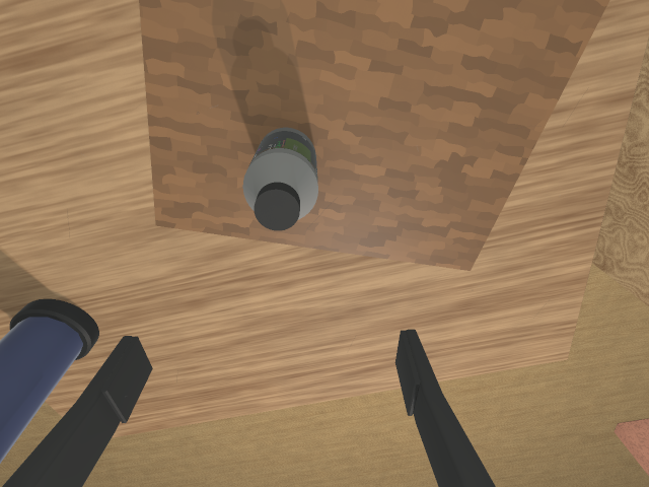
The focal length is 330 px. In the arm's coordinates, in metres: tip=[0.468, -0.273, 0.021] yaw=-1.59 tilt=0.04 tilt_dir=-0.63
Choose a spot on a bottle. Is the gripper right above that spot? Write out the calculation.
Bottle: at (282, 179)
Where the gripper would land: (287, 219)
Error right in the image ≈ -0.003 m
Error up in the image ≈ 0.022 m
Image right, in the arm's axes = (cos(yaw), sin(yaw)) = (cos(-1.59), sin(-1.59)) = (-0.019, -1.000)
Image up, in the arm's axes = (-sin(yaw), cos(yaw)) = (1.000, -0.019)
Move = error right × image right + error up × image up = -0.003 × (-0.019, -1.000) + 0.022 × (1.000, -0.019) = (0.022, 0.003) m
Target = tip + move = (0.468, -0.273) + (0.022, 0.003) = (0.490, -0.270) m
Length of the move = √(0.022² + 0.003²) = 0.022 m
Lined up (within 0.02 m)? 0.022 ≥ 0.02, so no
